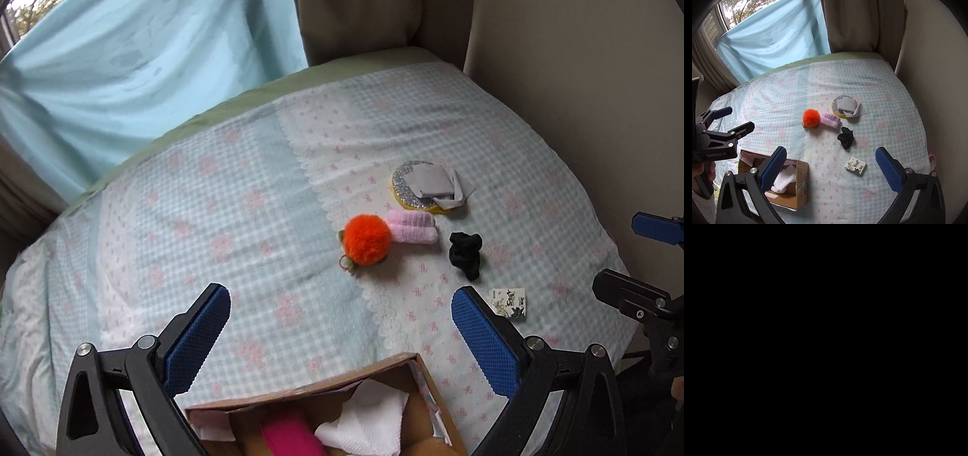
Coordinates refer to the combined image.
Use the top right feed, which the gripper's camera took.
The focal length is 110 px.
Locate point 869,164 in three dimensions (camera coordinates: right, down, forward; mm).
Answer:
(143, 175, 343)

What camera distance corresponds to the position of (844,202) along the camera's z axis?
28.8cm

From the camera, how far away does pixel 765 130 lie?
19.21 inches

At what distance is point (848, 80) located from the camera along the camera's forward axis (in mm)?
536

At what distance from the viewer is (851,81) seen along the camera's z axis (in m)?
0.532

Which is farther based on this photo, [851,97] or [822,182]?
[851,97]

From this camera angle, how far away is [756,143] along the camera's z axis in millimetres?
460

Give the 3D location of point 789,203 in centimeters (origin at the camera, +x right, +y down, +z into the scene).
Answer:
(-12.8, 27.8, 23.5)

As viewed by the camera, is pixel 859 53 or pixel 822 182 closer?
pixel 822 182

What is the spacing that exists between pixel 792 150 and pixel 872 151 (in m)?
0.329

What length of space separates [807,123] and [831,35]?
0.667 metres

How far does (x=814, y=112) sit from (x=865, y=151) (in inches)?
9.95

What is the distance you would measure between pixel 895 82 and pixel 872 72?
0.146m

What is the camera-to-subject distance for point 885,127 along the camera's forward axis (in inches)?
15.50

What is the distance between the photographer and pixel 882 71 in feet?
1.766

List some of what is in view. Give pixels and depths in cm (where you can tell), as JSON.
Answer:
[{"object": "grey cloth", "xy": [848, 106], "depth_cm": 44.5}, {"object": "cardboard box", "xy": [800, 188], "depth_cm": 27.2}, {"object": "blue curtain", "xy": [769, 40], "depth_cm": 68.3}, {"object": "small printed packet", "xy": [855, 165], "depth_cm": 33.4}, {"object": "orange pompom", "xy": [811, 118], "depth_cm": 40.8}, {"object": "wall", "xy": [933, 86]}]

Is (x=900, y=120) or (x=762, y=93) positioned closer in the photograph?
(x=900, y=120)

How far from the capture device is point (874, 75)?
0.529 meters
